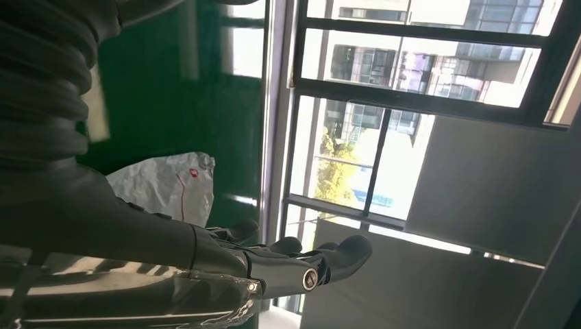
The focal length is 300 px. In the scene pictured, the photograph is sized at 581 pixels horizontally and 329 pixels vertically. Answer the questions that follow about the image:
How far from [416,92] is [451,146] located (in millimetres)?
491

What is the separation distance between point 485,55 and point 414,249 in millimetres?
1606

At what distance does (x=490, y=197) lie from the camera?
226.5cm

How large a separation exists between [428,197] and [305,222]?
1110 millimetres

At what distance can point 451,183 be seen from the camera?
7.646 ft

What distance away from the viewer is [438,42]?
2.17 meters

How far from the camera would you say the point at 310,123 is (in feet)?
8.80

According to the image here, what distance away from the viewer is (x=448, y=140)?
226.1cm

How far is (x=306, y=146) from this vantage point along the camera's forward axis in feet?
9.01

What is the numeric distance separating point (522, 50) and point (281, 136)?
1.86m

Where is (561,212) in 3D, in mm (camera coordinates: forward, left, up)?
(2133, -1986, -324)

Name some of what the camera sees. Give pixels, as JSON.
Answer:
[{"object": "package", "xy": [168, 186]}]

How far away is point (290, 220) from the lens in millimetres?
2867

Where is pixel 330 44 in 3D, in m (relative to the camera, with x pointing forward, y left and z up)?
(2.428, -0.339, 1.026)

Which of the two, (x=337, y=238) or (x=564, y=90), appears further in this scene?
(x=337, y=238)

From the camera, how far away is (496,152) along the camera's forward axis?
7.130 feet
